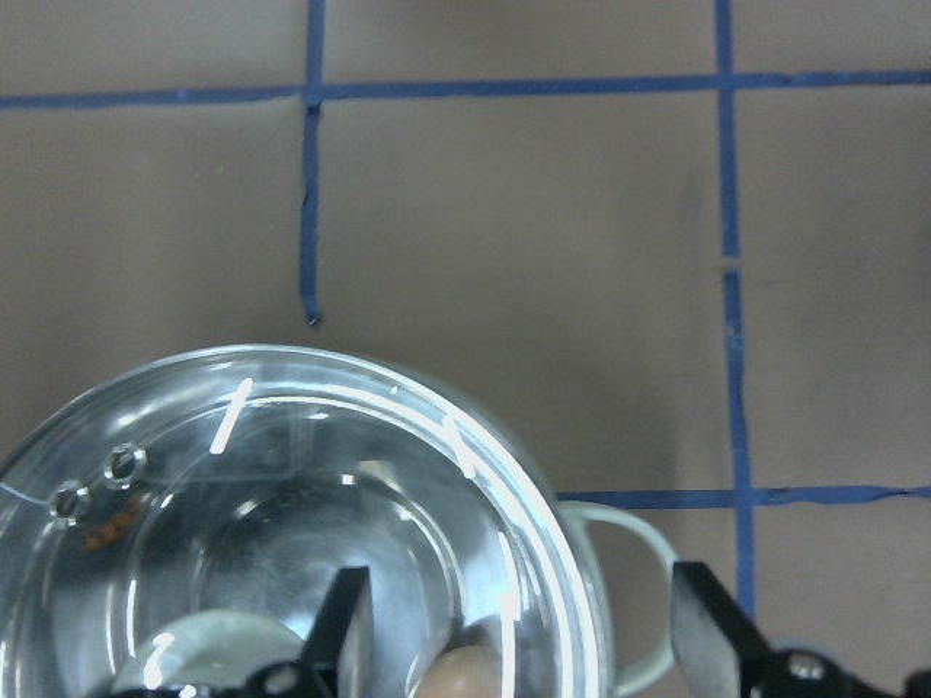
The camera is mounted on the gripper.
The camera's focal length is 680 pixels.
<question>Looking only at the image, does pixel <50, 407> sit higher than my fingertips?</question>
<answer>Yes.</answer>
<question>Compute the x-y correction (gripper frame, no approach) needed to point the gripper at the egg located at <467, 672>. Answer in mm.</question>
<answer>The gripper should go 13 mm to the left and 101 mm down.</answer>
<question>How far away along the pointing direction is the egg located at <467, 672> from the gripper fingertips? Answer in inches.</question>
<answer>5.1 in ahead.</answer>
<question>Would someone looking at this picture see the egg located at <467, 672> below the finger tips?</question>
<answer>Yes.</answer>
